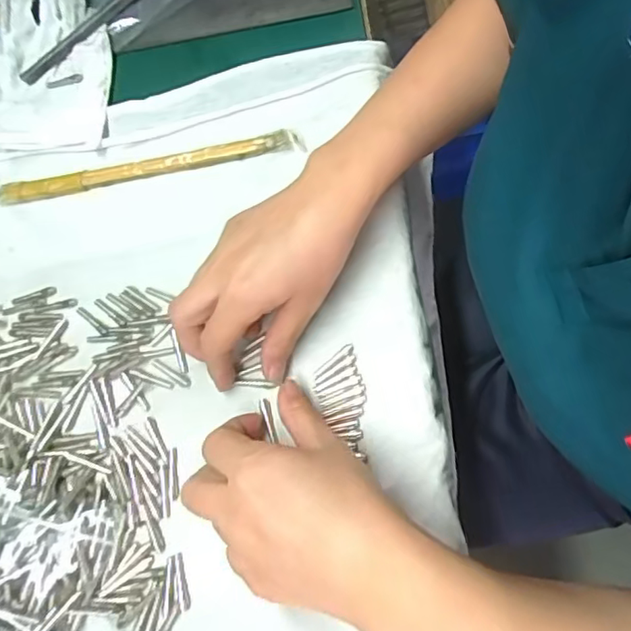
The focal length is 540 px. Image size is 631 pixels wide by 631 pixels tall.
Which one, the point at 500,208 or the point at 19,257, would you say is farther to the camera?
the point at 19,257

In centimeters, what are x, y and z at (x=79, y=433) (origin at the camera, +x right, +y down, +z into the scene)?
(-14.2, 6.8, 40.3)

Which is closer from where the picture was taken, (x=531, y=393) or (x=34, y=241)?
(x=531, y=393)

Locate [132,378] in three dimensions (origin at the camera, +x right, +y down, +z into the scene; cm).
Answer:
(-11.2, 3.5, 39.6)

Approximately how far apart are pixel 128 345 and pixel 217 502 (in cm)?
13.7

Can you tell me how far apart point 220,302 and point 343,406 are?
0.10 m

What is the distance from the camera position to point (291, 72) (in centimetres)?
40.1

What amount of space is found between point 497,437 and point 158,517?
241 mm

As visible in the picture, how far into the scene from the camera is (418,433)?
348 millimetres

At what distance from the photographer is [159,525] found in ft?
1.25

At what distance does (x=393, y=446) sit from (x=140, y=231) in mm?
232

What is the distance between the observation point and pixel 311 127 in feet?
1.30

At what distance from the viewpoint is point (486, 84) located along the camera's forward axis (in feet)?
1.07

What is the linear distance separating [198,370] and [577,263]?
0.26 meters

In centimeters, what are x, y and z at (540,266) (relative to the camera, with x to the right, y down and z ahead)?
(10.7, -2.3, 24.1)

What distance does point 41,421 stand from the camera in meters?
0.41

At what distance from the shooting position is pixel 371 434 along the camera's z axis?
35.5 cm

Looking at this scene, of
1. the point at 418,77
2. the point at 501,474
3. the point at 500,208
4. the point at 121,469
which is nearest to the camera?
the point at 500,208

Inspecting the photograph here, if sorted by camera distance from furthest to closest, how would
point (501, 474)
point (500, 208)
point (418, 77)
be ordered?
point (501, 474)
point (418, 77)
point (500, 208)

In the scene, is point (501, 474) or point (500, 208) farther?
point (501, 474)

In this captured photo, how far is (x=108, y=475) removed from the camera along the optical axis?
391mm

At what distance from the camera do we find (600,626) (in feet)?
0.85

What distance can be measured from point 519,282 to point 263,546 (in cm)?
17.5
